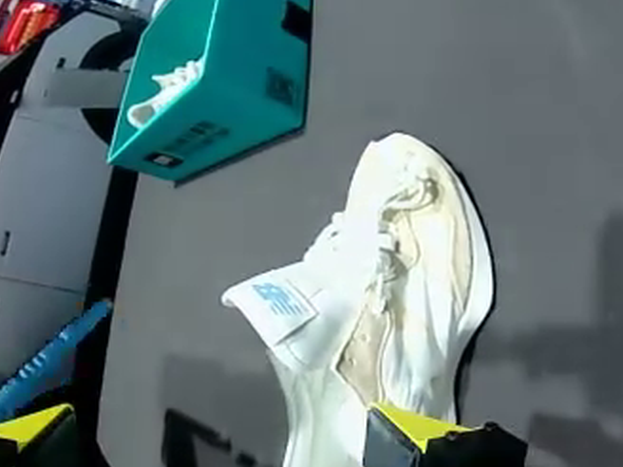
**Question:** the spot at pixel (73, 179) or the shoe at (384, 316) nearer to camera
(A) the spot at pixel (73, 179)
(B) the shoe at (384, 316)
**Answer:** B

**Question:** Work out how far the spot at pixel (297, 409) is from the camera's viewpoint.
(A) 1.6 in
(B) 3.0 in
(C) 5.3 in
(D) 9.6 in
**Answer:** D

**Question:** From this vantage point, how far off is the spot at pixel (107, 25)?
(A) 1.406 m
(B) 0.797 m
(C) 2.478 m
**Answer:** C

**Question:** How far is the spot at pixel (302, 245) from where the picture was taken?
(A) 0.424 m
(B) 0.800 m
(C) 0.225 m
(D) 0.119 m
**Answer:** A

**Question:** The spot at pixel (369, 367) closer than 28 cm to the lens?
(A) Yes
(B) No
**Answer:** A

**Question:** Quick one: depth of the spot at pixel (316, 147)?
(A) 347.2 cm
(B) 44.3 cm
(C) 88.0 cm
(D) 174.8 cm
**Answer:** B

